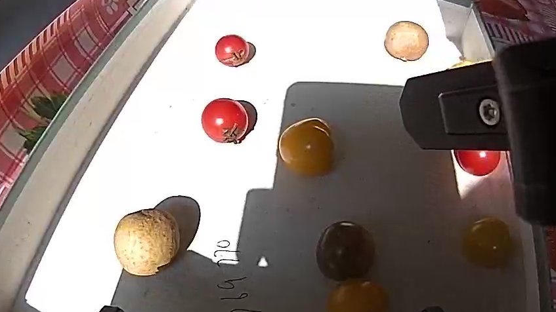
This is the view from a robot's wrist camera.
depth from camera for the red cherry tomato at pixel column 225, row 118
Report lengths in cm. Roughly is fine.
It's 18 centimeters away.
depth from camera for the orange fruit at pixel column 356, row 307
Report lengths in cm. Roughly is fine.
It's 13 centimeters away.
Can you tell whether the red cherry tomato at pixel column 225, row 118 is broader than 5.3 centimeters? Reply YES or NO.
NO
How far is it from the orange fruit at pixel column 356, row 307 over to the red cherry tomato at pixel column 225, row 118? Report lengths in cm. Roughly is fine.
Somewhere around 10 centimeters.
